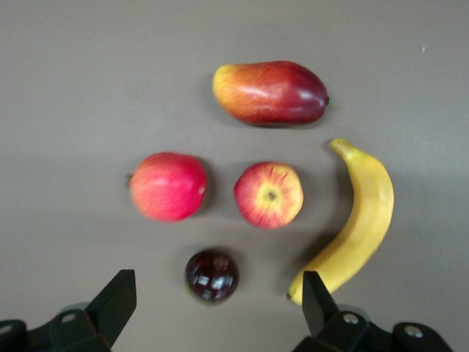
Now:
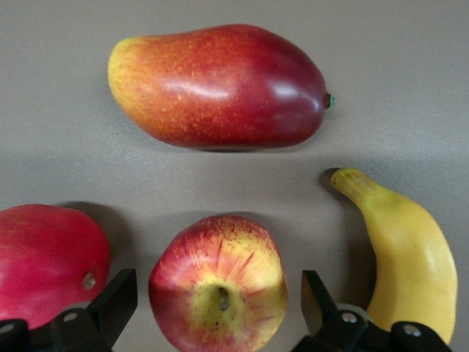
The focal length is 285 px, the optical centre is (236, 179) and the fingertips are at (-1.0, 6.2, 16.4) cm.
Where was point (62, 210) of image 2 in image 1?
[185, 155]
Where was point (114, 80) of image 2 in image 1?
[218, 88]
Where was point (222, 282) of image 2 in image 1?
[272, 186]
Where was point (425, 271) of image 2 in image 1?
[377, 193]
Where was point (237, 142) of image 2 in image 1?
[280, 121]
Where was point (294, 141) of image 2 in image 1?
[309, 121]
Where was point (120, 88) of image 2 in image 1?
[222, 92]
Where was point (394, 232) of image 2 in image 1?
[362, 173]
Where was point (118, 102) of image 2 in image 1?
[217, 99]
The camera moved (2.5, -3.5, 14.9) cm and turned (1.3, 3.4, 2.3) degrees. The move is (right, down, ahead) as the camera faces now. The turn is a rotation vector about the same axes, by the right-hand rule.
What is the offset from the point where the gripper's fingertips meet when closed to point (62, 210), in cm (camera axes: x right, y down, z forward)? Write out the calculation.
In image 1: (185, 155)
Lens distortion: small
With the camera's turn undone = (185, 155) rotated by (-1.3, -3.4, -2.3) degrees = (167, 164)
Parallax in x = 167 - 62 = 105 px
Pixels from centre = 167 - 236 = -69 px
Depth = (focal length * move right - pixels from centre * move ahead) / parallax = (285 * 2.5 - (-69) * 14.9) / 105 = (712.5 - (-1028.1)) / 105 = 1740.6 / 105 = 16.6 cm
Right of the camera: about -10.3 cm
Down from the camera: about 1.8 cm
From the fingertips = (right, down, depth) - fingertips = (-10.3, 1.8, 16.6) - (-1.0, 6.2, 16.4) = (-9.3, -4.4, 0.2) cm
If I closed now, would that point be between the fingertips? no
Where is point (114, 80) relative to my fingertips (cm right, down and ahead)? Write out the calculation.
In image 1: (218, 88)
Lens distortion: small
With the camera's turn undone = (218, 88) rotated by (-1.3, -3.4, -2.3) degrees = (198, 96)
Parallax in x = 198 - 114 = 84 px
Pixels from centre = 198 - 236 = -38 px
Depth = (focal length * move right - pixels from centre * move ahead) / parallax = (285 * 2.5 - (-38) * 14.9) / 84 = (712.5 - (-566.2)) / 84 = 1278.7 / 84 = 15.2 cm
Right of the camera = (x - centre x) * depth / focal length = (114 - 236) * 15.2 / 285 = -6.5 cm
Down from the camera = (y - centre y) * depth / focal length = (80 - 179) * 15.2 / 285 = -5.3 cm
From the fingertips = (right, down, depth) - fingertips = (-6.5, -5.3, 15.2) - (-1.0, 6.2, 16.4) = (-5.5, -11.5, -1.2) cm
If I closed now, would that point be between the fingertips? no
